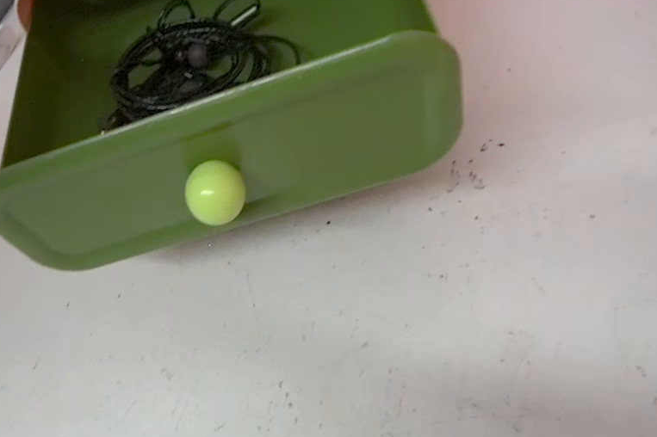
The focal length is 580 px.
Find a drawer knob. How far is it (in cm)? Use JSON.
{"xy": [213, 184], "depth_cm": 23.2}
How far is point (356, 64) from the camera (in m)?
0.209
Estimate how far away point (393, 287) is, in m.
0.290
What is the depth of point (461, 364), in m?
0.254
